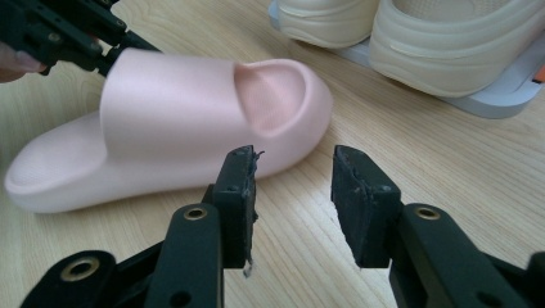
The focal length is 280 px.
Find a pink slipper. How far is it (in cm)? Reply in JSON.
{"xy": [189, 107], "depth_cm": 16.9}
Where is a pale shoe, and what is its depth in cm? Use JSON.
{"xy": [447, 42], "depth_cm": 15.3}
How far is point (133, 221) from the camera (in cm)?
21.2
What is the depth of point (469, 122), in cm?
18.7
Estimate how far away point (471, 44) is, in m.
0.15
